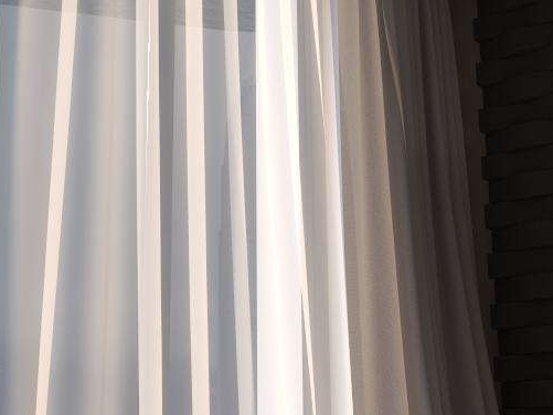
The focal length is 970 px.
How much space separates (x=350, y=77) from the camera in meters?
3.19

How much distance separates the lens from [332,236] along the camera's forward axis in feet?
9.85

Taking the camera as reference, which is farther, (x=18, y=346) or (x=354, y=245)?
(x=354, y=245)

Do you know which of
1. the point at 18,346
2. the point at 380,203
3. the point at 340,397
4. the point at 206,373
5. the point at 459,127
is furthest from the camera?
the point at 459,127

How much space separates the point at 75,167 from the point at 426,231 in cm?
172

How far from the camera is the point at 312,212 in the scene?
295 cm

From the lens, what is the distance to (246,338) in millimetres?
2463

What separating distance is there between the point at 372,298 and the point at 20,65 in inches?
59.6

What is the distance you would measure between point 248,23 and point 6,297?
118cm

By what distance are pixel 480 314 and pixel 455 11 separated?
135 centimetres

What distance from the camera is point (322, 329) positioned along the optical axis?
2.92 m

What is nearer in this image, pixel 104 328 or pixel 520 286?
pixel 104 328

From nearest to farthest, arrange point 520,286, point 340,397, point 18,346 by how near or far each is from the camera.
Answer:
point 18,346, point 340,397, point 520,286

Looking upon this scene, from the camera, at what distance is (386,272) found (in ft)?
10.3

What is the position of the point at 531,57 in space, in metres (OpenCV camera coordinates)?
(1.02, -0.60, 3.81)

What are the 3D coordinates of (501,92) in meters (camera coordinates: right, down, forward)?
(0.91, -0.47, 3.86)

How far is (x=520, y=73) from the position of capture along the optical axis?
384cm

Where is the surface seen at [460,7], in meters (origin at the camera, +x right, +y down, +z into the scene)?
(0.80, -0.87, 4.14)

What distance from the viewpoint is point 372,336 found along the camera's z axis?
3101 millimetres

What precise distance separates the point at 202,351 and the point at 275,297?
0.41 metres

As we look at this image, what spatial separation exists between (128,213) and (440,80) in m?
2.01

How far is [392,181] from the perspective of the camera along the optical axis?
3287 mm

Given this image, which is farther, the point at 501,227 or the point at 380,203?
the point at 501,227
